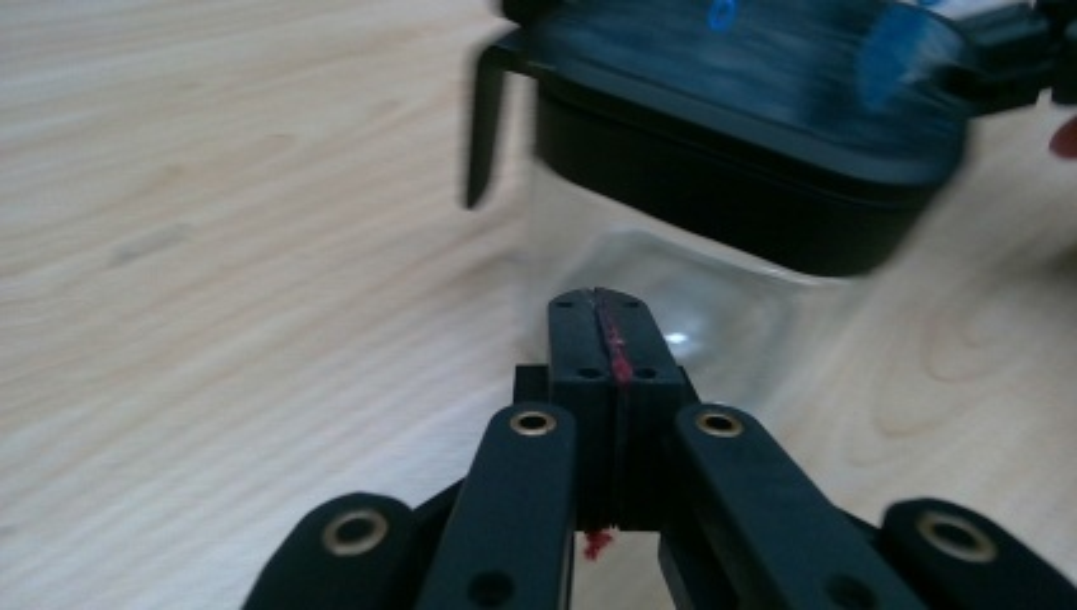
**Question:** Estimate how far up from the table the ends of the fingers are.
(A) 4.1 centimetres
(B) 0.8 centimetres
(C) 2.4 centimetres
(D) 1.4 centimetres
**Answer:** (A) 4.1 centimetres

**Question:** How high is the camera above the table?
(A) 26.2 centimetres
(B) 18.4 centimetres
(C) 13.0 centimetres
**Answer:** (C) 13.0 centimetres

